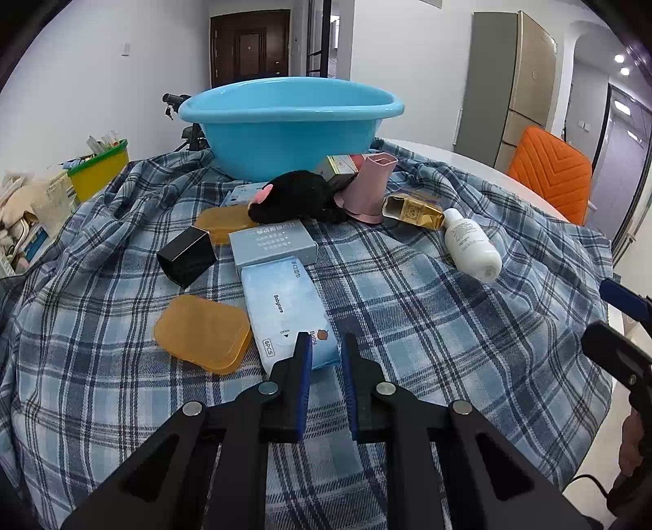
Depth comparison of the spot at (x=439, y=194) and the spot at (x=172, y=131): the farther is the spot at (x=172, y=131).
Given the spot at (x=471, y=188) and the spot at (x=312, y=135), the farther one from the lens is the spot at (x=471, y=188).
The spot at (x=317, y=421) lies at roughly 0.114 metres from the camera.
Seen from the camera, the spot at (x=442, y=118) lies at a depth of 1.451 metres.
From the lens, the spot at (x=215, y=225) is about 0.206 metres away.
